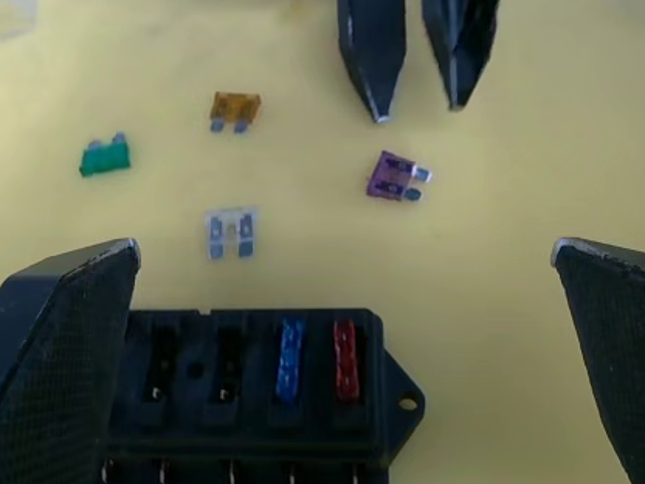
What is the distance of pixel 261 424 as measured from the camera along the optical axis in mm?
143

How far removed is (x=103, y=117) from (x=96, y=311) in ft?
0.614

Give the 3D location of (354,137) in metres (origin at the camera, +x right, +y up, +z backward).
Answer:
(0.012, 0.040, -0.230)

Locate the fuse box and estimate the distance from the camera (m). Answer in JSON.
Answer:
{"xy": [245, 405], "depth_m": 0.146}

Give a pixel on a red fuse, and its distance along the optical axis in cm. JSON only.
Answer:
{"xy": [343, 351], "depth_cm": 14.5}

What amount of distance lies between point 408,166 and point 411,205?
0.014m

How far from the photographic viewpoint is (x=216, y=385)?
149 millimetres

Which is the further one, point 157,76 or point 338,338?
point 157,76

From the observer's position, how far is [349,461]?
14.4 centimetres

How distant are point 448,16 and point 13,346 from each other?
15.5cm

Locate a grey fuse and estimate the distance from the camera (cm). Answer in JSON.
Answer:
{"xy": [233, 231], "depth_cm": 21.0}

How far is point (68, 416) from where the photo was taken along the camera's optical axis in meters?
0.074

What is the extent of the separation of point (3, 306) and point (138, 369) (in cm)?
8.6

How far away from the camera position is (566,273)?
10.0 centimetres

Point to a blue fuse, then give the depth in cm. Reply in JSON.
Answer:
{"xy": [290, 351], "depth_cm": 14.8}

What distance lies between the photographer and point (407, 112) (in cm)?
23.4

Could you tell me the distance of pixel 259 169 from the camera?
22.6cm

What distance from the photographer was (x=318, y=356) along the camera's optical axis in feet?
0.496

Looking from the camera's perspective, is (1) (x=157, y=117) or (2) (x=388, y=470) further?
(1) (x=157, y=117)

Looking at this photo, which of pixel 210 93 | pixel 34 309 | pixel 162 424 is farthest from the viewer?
pixel 210 93

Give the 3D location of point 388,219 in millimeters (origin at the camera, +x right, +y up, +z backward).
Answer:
(22, 8, -207)
